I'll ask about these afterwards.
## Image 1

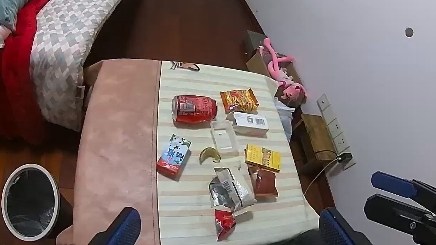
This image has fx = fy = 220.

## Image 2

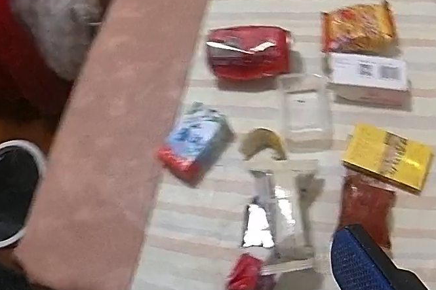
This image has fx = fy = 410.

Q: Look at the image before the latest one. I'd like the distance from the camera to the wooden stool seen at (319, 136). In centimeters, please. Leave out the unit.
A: 106.3
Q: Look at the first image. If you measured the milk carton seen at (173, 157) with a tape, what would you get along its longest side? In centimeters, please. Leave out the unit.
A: 9.4
